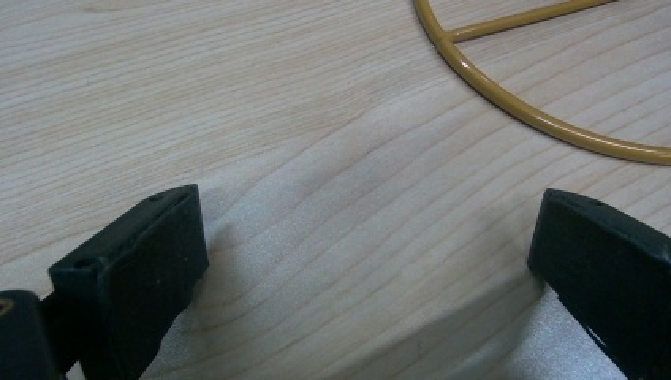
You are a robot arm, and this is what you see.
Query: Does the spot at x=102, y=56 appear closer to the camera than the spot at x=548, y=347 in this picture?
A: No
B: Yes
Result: A
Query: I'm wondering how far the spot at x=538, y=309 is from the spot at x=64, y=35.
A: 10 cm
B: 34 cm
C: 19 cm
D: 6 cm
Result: C
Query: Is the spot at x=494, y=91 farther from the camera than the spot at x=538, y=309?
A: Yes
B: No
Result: A
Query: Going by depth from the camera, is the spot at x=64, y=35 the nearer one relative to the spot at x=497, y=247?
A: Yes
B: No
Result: B
